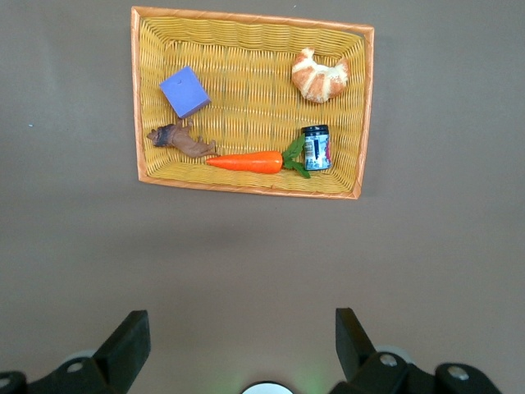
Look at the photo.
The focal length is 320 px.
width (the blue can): 0.045 m.
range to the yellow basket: 0.574 m.
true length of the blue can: 0.076 m.
